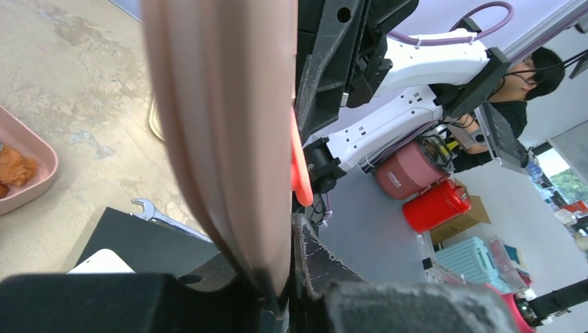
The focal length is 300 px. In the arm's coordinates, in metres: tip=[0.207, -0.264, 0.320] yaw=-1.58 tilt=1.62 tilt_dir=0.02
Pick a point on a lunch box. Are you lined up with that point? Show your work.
Lunch box: pixel (43, 163)
Going straight down, the gripper lands: below the picture
Offset right in the picture ≈ -0.167 m
Offset up in the picture ≈ 0.170 m
Picture right, in the arm's axes = (cos(yaw), sin(yaw)) = (cos(-1.58), sin(-1.58)) = (-0.009, -1.000)
Picture up, in the arm's axes = (-sin(yaw), cos(yaw)) = (1.000, -0.009)
Move = offset right * picture right + offset up * picture up = -0.167 * (-0.009, -1.000) + 0.170 * (1.000, -0.009) = (0.172, 0.165) m
Goal = tip + move = (0.207, -0.264) + (0.172, 0.165) = (0.379, -0.099) m
Length of the move = sqrt(0.172^2 + 0.165^2) = 0.238 m
Lined up (within 0.02 m)? 0.238 >= 0.02, so no
